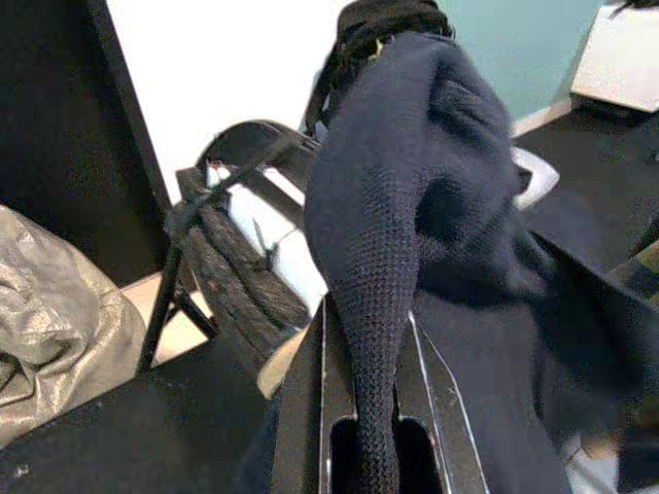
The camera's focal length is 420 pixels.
How far does the camera sit from the dark navy knit garment at x=412, y=206?
Around 8.2 centimetres.

Quick one: pixel x=39, y=244 nearer the lens than pixel x=265, y=127? (yes/no)
no

How far is pixel x=401, y=306 from me, looking through this camera?
Its depth is about 7.4 centimetres.

Guess how far pixel x=436, y=309 is from the lens.
It's about 13.4 centimetres away.

